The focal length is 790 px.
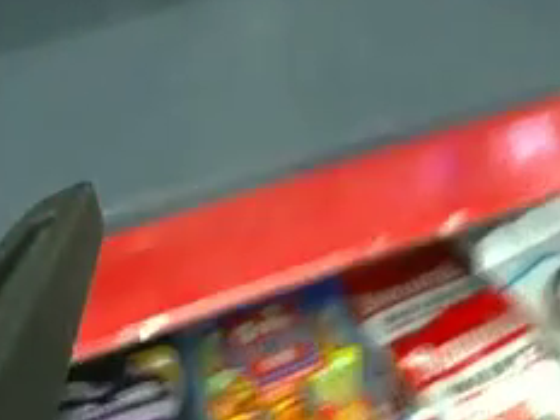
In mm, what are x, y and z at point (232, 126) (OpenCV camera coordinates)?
(-18, -32, 315)

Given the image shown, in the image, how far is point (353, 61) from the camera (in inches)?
13.35

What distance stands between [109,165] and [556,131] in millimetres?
174

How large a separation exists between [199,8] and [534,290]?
41.1 cm

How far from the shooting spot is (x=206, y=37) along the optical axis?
0.37 m

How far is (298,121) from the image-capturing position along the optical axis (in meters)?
0.31

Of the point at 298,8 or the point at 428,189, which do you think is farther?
the point at 298,8

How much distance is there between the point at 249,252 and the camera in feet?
0.96

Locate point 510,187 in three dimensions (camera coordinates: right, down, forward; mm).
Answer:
(92, -9, 312)

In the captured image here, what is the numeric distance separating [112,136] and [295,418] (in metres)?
0.37

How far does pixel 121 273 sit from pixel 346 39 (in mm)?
147

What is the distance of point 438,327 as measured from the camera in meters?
0.67

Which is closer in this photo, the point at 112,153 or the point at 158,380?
the point at 112,153

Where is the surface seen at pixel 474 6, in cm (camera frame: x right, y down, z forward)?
(8.9, -9.3, 36.3)

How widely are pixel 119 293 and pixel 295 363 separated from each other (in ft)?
1.29

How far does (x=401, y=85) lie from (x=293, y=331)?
394mm

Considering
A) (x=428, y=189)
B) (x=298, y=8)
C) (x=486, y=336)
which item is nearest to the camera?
(x=428, y=189)

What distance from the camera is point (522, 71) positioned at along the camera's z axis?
0.32 m

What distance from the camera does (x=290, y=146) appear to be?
0.30 metres

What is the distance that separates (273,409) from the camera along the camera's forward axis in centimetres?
63.3

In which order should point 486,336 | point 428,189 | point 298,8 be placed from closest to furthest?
1. point 428,189
2. point 298,8
3. point 486,336

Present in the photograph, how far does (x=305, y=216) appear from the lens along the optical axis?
11.59 inches
